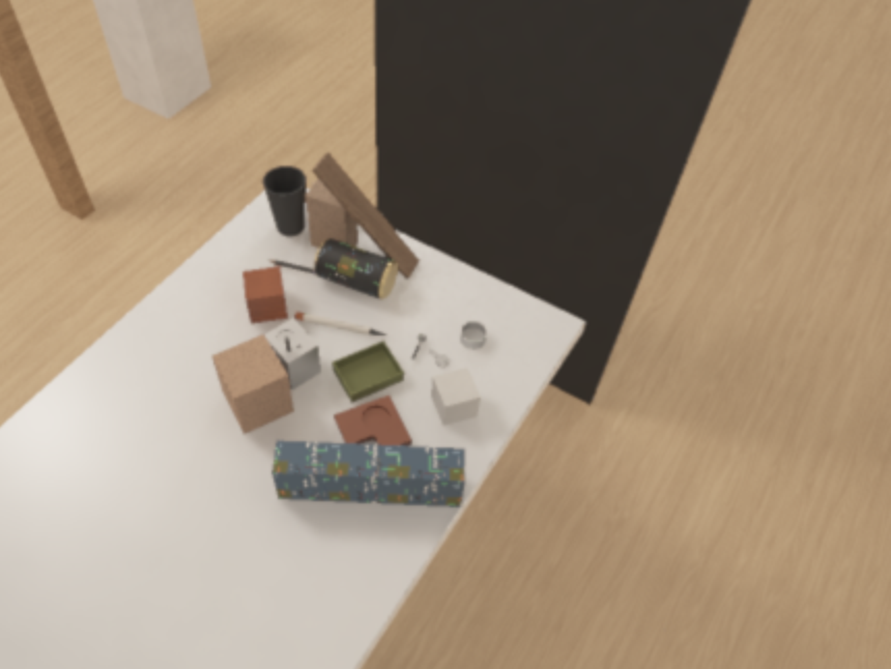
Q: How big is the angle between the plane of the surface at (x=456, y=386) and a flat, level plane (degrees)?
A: 0°
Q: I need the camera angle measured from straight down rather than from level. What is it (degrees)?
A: 37°
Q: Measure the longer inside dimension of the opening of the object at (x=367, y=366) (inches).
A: 3.2 inches
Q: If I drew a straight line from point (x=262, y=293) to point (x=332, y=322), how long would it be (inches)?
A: 4.6 inches
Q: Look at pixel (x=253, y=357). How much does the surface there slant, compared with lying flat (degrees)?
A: 0°
